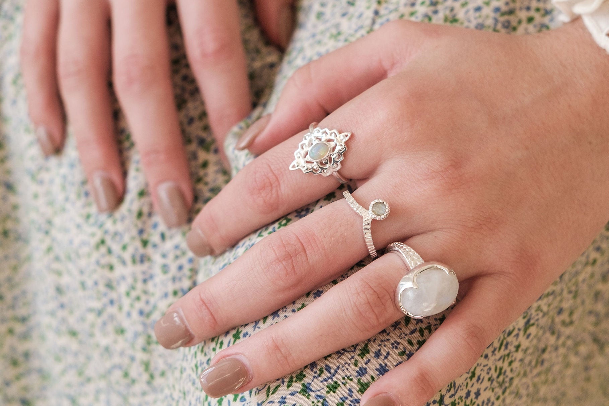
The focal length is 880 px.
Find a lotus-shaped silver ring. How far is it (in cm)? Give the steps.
Location: (321, 152)
Edges: (293, 169), (351, 133)
Apparent span = sqrt((351 - 293)^2 + (169 - 133)^2) = 68 px
Physical span: about 1.9 cm
Distance = focal length * physical span / apparent span = 880 * 1.9 / 68 = 24.6 cm
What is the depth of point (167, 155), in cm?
29.2
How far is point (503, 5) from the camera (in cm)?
28.3
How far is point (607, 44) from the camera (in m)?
0.260
